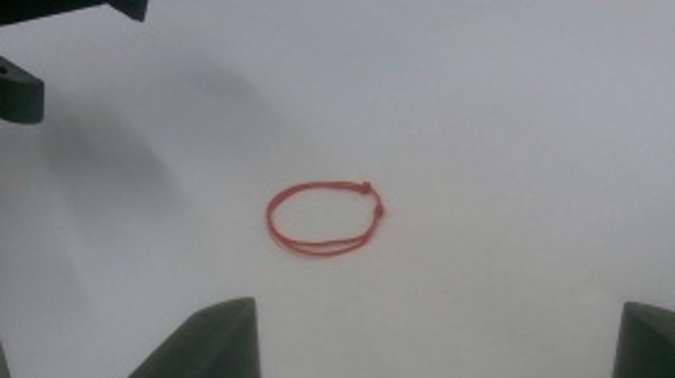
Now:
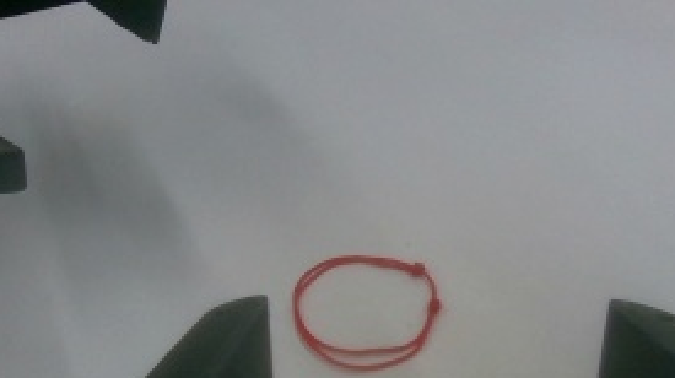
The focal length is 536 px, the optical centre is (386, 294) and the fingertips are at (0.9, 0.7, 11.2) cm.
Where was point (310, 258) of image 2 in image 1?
[277, 186]
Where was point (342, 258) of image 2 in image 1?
[304, 185]
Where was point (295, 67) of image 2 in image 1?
[260, 53]
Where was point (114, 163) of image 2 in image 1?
[108, 132]
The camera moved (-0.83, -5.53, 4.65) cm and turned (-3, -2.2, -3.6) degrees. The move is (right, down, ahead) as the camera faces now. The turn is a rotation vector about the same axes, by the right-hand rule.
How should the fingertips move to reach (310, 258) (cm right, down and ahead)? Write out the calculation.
Match in image 1: (277, 186)
Lens distortion: small
Without the rotation = (277, 186) rotated by (3, 2.2, 3.6) degrees = (305, 151)
Shift in y = 151 - 258 = -107 px
Pixels from centre = 151 - 294 = -143 px
Depth = (focal length · move down - pixels from centre · move ahead) / shift = (536 · (-5.53) - (-143) · 4.65) / (-107) = (-2964.08 - (-664.95)) / (-107) = -2299.13 / (-107) = 21.5 cm
Right of the camera = (x - centre x) · depth / focal length = (310 - 386) · 21.5 / 536 = -3.0 cm
Down from the camera = (y - centre y) · depth / focal length = (258 - 294) · 21.5 / 536 = -1.4 cm
From the fingertips = (right, down, depth) - fingertips = (-3.0, -1.4, 21.5) - (0.9, 0.7, 11.2) = (-3.9, -2.1, 10.3) cm
Would closing now pinch that exact spot? no
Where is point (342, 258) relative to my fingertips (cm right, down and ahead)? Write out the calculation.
Match in image 1: (304, 185)
Lens distortion: small
Without the rotation = (304, 185) rotated by (3, 2.2, 3.6) degrees = (332, 152)
Shift in y = 152 - 258 = -106 px
Pixels from centre = 152 - 294 = -142 px
Depth = (focal length · move down - pixels from centre · move ahead) / shift = (536 · (-5.53) - (-142) · 4.65) / (-106) = (-2964.08 - (-660.3)) / (-106) = -2303.78 / (-106) = 21.7 cm
Right of the camera = (x - centre x) · depth / focal length = (342 - 386) · 21.7 / 536 = -1.8 cm
Down from the camera = (y - centre y) · depth / focal length = (258 - 294) · 21.7 / 536 = -1.5 cm
From the fingertips = (right, down, depth) - fingertips = (-1.8, -1.5, 21.7) - (0.9, 0.7, 11.2) = (-2.7, -2.2, 10.5) cm
Would closing now pinch that exact spot? no
